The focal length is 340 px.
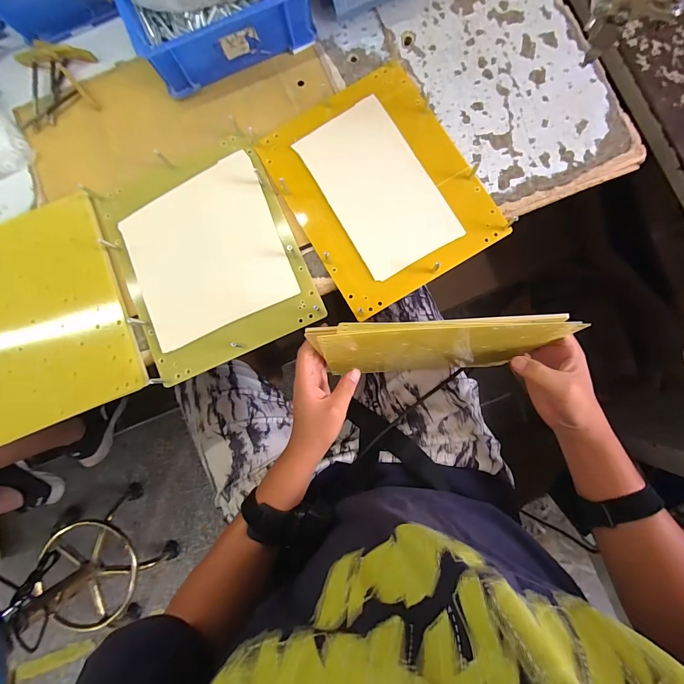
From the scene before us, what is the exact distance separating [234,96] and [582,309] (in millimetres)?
870

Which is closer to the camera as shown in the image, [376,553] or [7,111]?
[376,553]

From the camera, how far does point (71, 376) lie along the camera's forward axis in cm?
38.6

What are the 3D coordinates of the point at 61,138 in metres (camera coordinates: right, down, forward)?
(-0.342, -0.252, 0.423)

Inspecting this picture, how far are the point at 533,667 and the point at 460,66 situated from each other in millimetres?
528

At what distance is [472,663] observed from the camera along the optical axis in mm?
202

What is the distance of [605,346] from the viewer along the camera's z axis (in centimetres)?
81.1

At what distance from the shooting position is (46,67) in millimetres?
419

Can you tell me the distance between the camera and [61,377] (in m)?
0.386

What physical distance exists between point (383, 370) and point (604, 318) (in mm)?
636

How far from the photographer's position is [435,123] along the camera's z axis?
0.376m

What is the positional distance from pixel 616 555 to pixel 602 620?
17.8 cm

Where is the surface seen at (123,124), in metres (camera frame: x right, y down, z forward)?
(-0.263, -0.266, 0.415)

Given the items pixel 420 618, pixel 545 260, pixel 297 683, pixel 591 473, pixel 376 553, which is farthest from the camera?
pixel 545 260

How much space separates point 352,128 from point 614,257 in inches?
26.83

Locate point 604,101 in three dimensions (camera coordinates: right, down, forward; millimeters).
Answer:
(296, -271, 362)

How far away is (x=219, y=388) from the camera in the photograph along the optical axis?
540 millimetres

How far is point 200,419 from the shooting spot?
0.529 meters

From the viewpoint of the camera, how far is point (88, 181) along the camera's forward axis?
0.410 meters

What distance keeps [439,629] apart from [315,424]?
197 mm

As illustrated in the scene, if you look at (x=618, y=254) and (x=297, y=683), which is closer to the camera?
(x=297, y=683)

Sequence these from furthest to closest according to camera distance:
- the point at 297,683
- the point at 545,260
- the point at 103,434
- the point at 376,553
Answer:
the point at 103,434
the point at 545,260
the point at 376,553
the point at 297,683

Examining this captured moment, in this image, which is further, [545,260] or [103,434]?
[103,434]
